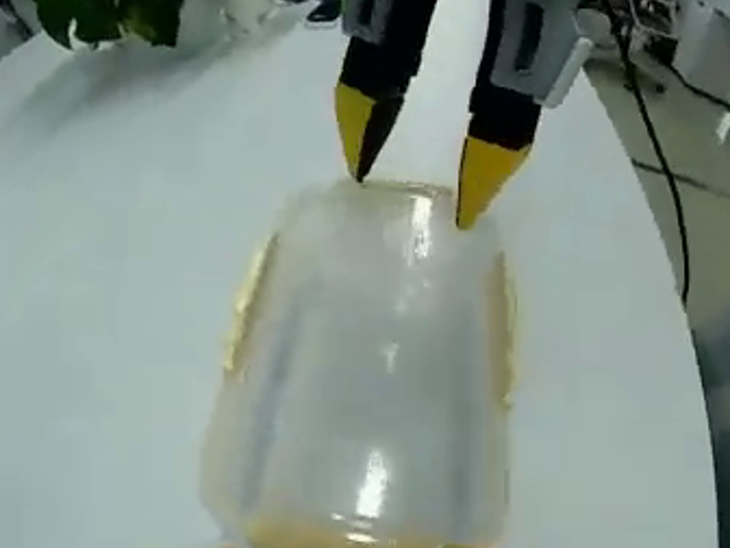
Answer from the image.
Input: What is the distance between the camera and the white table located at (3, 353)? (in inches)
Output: 10.0 inches
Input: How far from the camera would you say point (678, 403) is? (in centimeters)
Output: 23.3 centimeters
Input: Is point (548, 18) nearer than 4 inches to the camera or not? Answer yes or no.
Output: no
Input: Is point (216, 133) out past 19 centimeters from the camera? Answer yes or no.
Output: yes
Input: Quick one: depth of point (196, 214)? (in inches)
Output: 13.2 inches
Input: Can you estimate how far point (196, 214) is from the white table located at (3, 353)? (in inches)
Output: 7.2 inches
